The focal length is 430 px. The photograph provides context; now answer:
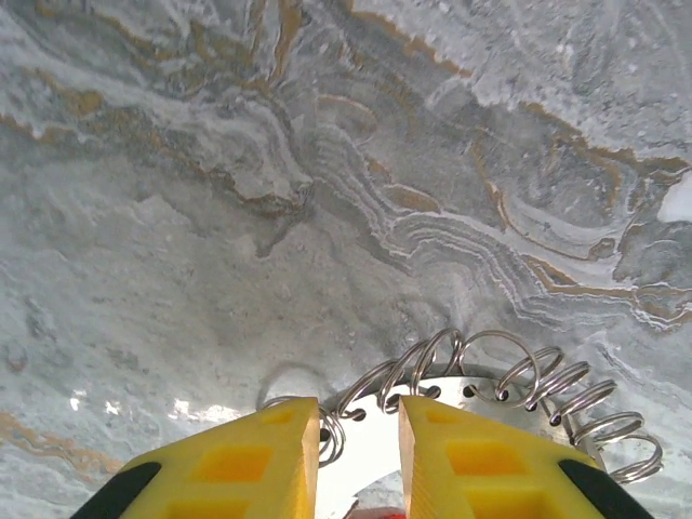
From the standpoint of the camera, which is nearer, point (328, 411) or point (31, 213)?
point (31, 213)

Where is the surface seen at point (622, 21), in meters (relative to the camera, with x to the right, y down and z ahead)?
(0.077, -0.068, 0.120)

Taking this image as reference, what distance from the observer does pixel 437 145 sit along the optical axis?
0.114 m

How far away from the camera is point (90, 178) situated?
0.097 meters

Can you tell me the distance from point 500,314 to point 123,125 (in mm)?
112

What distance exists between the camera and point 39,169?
0.094 metres

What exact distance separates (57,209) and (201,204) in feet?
0.104

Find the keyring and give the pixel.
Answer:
(438, 390)

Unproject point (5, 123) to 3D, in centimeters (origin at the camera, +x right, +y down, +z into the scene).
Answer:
(-7.5, -3.0, 9.2)

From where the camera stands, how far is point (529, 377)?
0.133 m

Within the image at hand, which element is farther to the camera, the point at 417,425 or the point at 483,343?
the point at 483,343

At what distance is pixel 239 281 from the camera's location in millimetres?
109

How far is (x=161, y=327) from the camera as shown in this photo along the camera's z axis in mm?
106

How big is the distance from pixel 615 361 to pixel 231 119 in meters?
0.141

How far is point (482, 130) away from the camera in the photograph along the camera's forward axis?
0.116m

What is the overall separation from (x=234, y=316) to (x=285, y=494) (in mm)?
60

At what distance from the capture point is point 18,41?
9.0 cm
